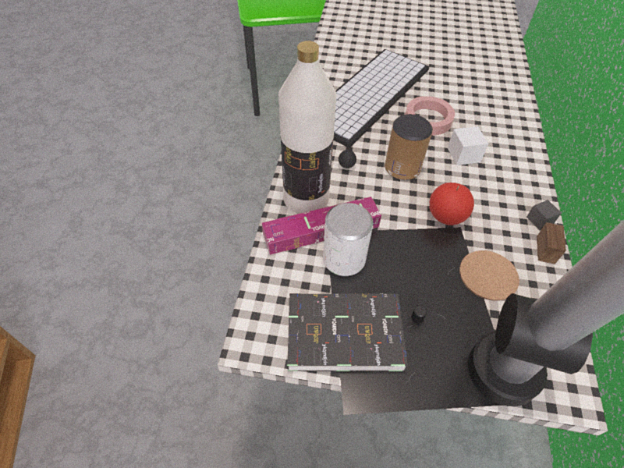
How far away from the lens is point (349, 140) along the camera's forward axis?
0.955 meters

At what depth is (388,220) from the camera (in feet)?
2.771

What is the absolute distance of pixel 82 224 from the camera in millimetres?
1718

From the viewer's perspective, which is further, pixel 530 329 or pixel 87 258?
pixel 87 258

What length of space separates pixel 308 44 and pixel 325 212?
28.8cm

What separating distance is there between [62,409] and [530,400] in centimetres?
126.1

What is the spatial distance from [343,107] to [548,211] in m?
0.474

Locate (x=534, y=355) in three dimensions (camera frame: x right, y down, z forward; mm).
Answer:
(264, 144, 540)

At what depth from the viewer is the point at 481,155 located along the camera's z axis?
92.4 cm

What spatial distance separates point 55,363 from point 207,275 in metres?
0.528

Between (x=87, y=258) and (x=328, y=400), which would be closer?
(x=328, y=400)

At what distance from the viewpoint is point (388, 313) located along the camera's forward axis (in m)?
0.705

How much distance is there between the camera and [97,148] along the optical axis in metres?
1.967

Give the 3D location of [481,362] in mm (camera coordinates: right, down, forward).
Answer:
(241, 182, 646)

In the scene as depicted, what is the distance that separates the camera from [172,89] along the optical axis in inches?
87.75

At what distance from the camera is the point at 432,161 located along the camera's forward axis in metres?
0.942

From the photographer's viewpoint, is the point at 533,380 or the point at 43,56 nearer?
the point at 533,380
